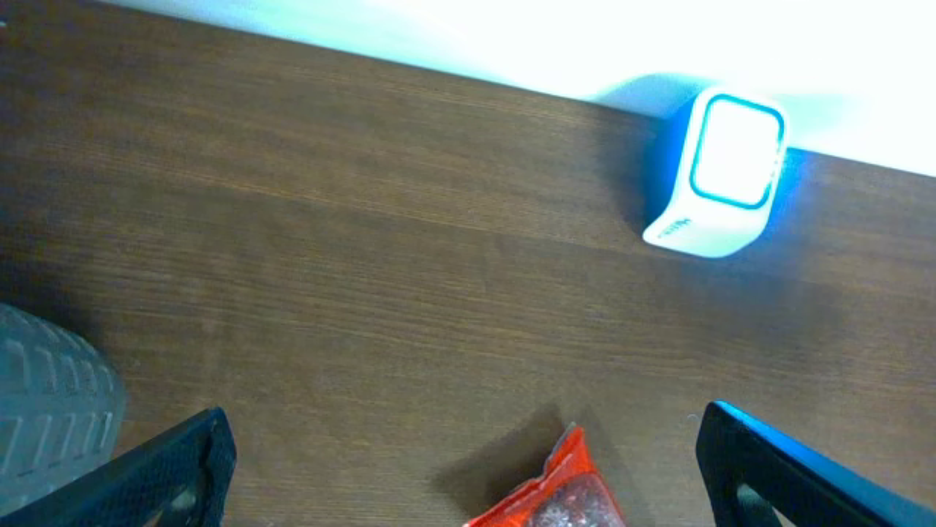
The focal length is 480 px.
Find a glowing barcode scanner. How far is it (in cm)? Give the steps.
Pixel: (723, 139)
Edge pixels: (695, 253), (734, 94)
Apparent size = sqrt((734 - 695)**2 + (253 - 94)**2) = 164 px
Physical size ~ 13.7 cm
Depth = focal length * physical size / apparent size = 480 * 13.7 / 164 = 40.1 cm
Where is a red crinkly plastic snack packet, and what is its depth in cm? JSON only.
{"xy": [560, 499], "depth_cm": 33.0}
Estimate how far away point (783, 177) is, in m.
0.486
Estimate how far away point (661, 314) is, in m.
0.420
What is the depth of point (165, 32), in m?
0.402
